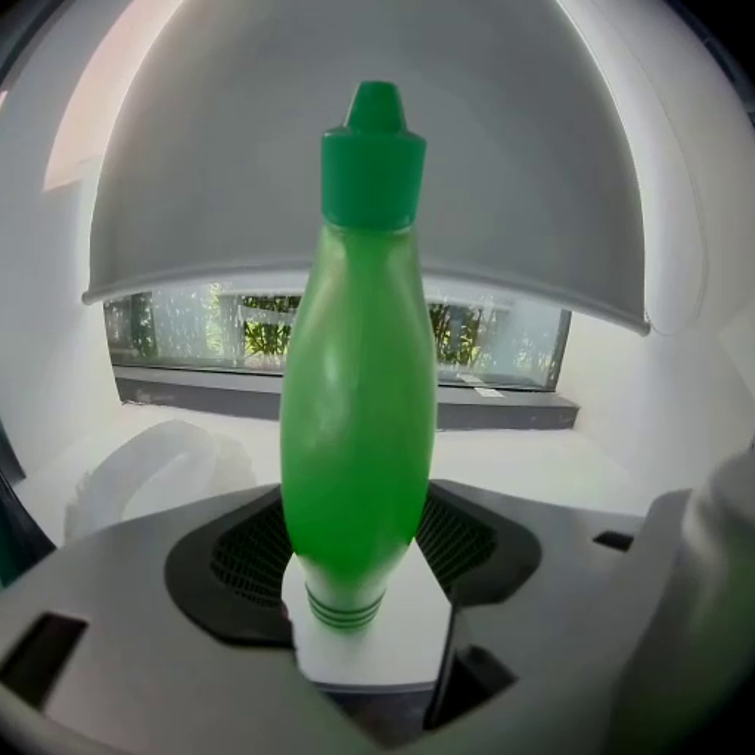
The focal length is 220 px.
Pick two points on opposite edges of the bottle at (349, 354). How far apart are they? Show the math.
True size ~ 5.0 cm
Edge pixels: (287, 352), (436, 357)
Size in pixels = sqrt((436 - 287)**2 + (357 - 352)**2) = 149 px
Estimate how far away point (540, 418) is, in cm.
30.4
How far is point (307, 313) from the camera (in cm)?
7.3
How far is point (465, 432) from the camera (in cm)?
30.3
